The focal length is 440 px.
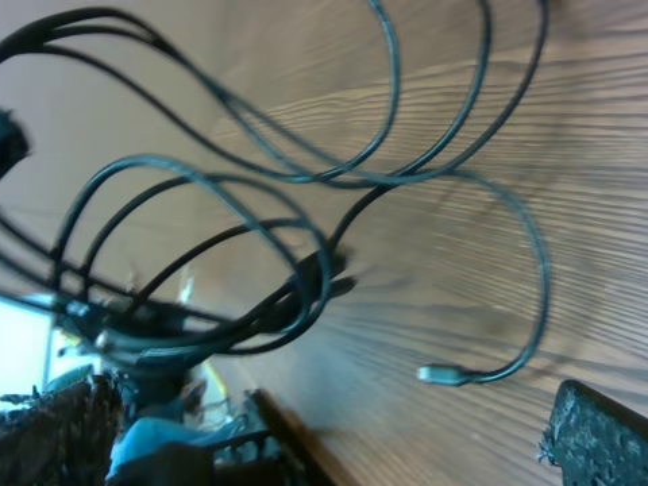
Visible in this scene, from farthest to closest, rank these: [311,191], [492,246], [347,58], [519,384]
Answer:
[311,191] > [347,58] > [492,246] > [519,384]

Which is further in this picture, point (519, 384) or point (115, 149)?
point (115, 149)

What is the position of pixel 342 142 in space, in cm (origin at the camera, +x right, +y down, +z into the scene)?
(1.9, -10.2, 44.3)

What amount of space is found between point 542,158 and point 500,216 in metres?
0.042

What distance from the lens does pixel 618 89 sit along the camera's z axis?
215 millimetres

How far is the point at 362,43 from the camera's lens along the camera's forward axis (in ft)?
1.399

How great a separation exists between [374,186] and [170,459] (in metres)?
0.285

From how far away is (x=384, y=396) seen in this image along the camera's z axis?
0.353 m

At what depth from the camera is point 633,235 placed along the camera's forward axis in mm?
203

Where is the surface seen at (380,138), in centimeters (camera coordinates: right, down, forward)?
(4.9, -9.1, 38.1)

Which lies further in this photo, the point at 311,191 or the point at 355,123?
the point at 311,191

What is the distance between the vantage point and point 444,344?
0.989ft

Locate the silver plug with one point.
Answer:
[435,374]

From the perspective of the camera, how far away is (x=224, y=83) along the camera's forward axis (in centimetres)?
83.2

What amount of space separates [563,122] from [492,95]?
0.059m

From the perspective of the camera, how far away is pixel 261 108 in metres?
0.649

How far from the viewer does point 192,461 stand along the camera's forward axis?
0.369 m

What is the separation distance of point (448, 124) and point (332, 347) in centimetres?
23.2
